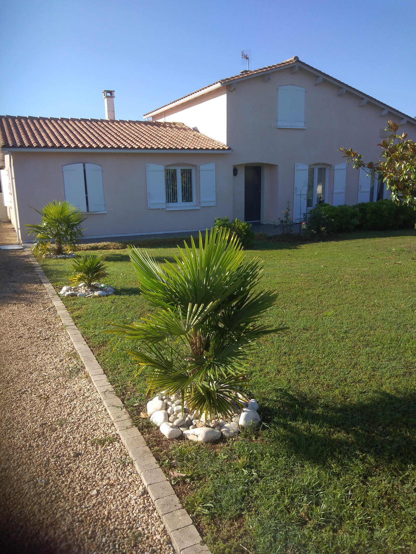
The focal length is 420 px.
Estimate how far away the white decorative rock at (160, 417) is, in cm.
290.2
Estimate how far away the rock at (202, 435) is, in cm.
307.3
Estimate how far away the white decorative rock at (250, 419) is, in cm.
286.6
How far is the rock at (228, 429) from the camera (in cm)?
311.4
